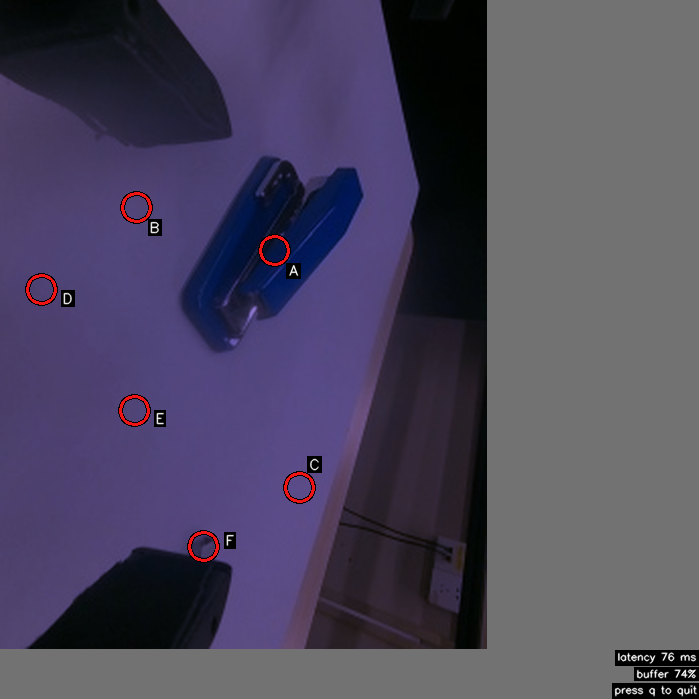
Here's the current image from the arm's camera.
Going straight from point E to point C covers 7.6 inches.
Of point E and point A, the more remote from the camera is point A.
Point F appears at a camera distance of 9.6 inches.
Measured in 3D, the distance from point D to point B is 2.4 inches.
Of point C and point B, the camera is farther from point C.
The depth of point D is 6.5 inches.
